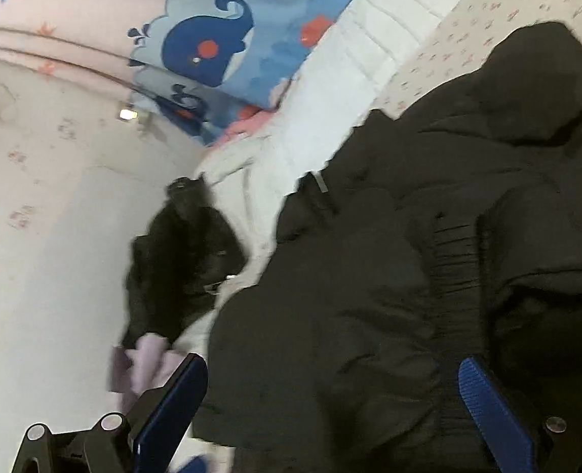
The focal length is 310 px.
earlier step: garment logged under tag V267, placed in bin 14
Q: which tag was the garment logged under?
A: V267
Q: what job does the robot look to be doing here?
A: probably handling or folding clothes
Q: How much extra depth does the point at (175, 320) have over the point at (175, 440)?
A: 25.1 in.
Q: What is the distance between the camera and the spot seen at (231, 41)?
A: 27.3 in.
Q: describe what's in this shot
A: A rumpled black garment lies on pale patterned fabric, with a blurry black item and colourful cloth behind it and blue-and-black gripper fingertips at the bottom edge.
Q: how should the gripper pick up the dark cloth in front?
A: pinch a raised fold and lift slowly
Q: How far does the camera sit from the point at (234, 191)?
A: 30.5 in.
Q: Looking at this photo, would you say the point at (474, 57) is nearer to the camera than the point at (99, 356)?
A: Yep.
